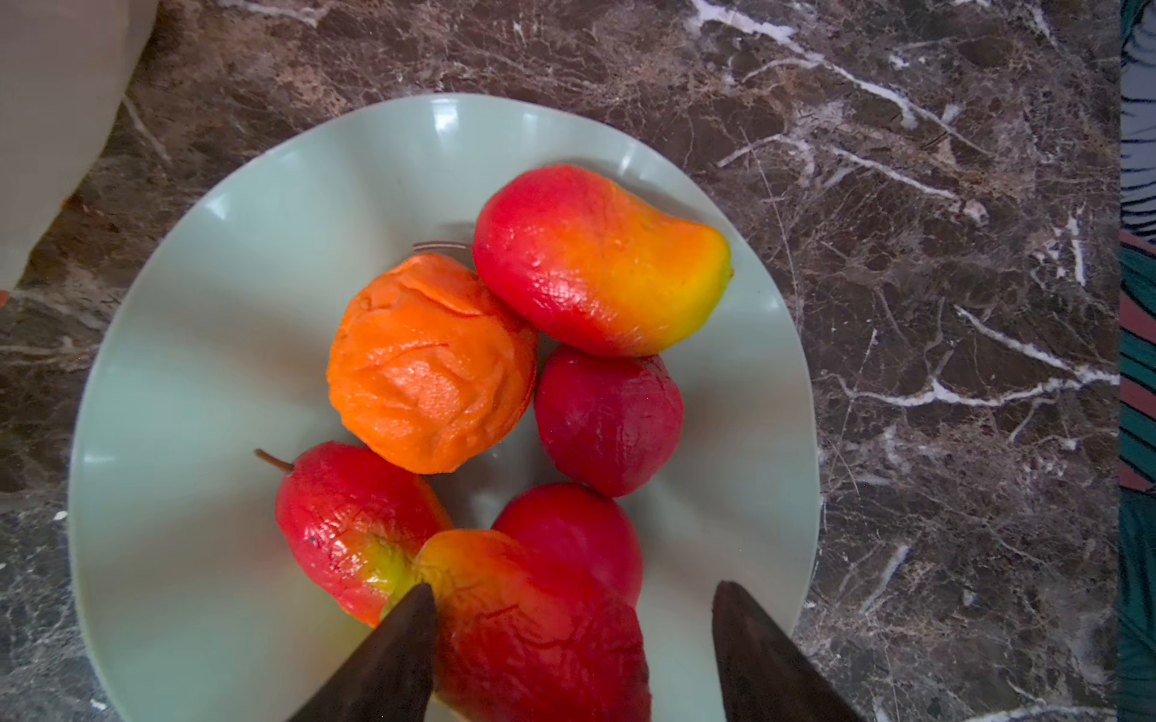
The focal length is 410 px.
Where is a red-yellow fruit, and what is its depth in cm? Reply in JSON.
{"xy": [531, 625], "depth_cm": 8.4}
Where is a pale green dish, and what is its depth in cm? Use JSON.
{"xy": [186, 374], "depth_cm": 12.6}
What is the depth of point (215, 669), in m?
0.121
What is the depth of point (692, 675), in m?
0.142
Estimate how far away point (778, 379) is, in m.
0.150
